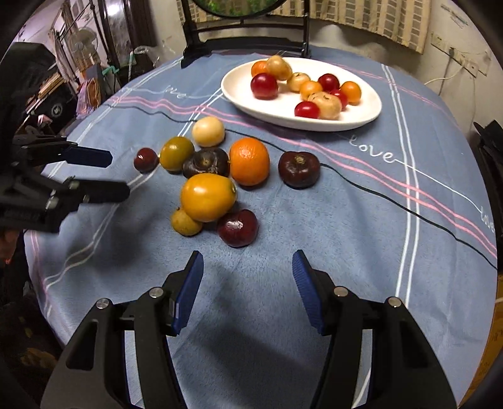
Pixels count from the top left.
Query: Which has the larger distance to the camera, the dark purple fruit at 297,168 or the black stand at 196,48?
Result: The black stand lies farther out.
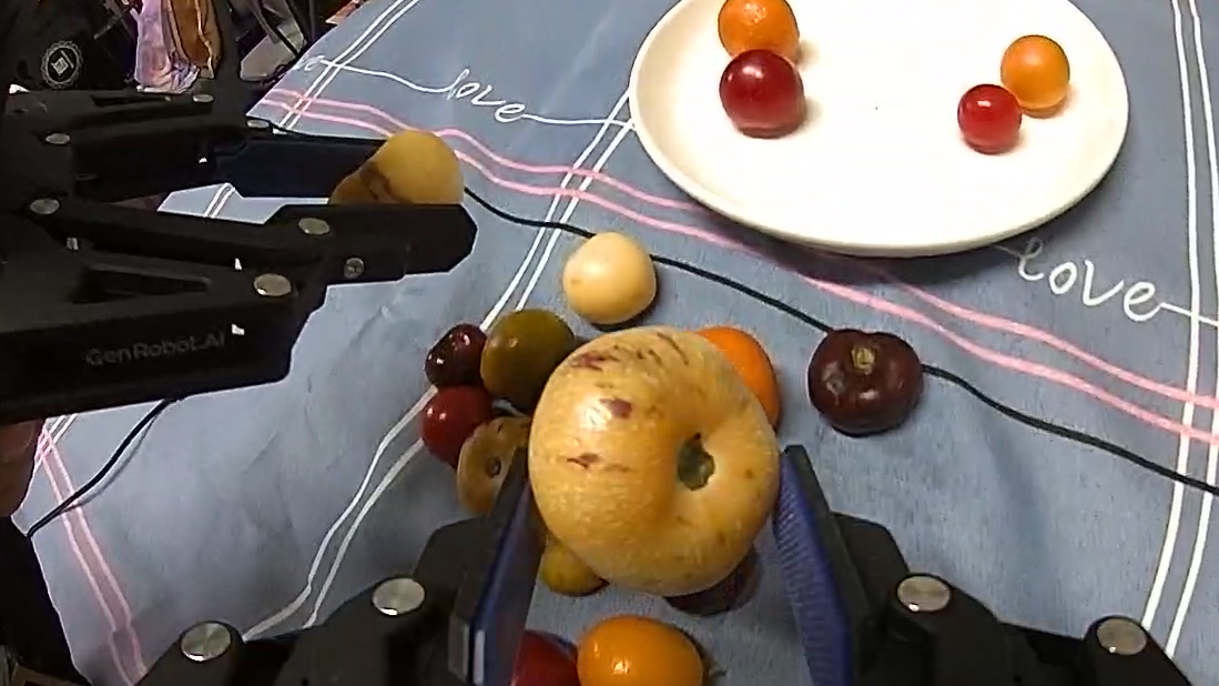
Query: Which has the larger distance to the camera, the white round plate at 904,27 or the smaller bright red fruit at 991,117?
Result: The white round plate lies farther out.
